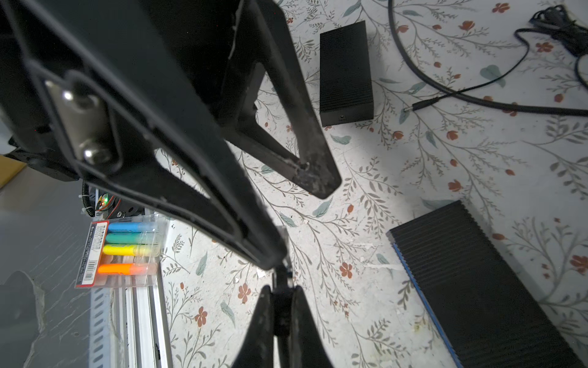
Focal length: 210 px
What distance is the surface at (499, 68) from the camera at? A rough figure will do. -> 24 cm.
What distance is the surface at (385, 263) from the camera at? A rough figure will do. -> 21 cm.
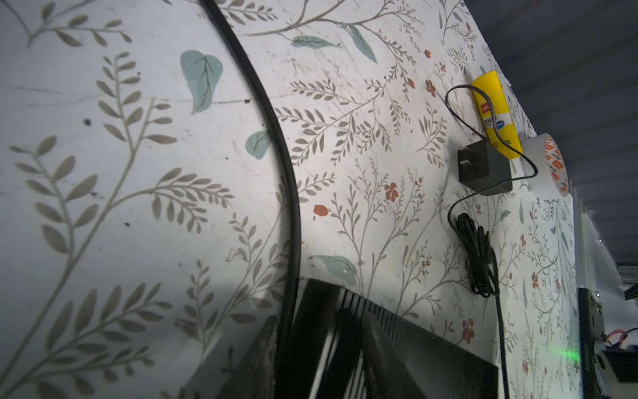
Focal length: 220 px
What distance is the surface at (462, 196) from the camera at? A rough figure will do. -> 22 cm.
What distance is the surface at (147, 167) from the camera at? A rough figure will do. -> 9 cm.
